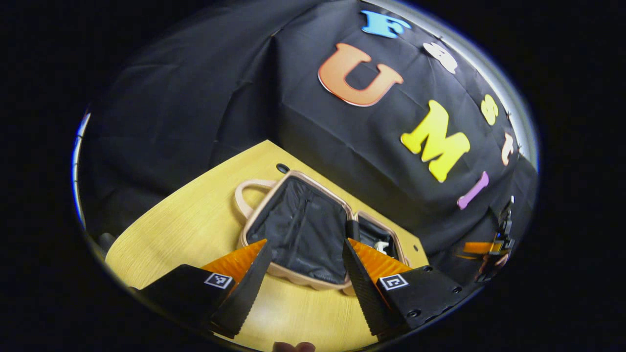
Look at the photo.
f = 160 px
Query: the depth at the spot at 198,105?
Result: about 40.6cm
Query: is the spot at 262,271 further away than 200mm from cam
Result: no
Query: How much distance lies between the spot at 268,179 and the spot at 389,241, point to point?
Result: about 47.5cm
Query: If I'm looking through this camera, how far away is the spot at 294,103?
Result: about 53.8cm
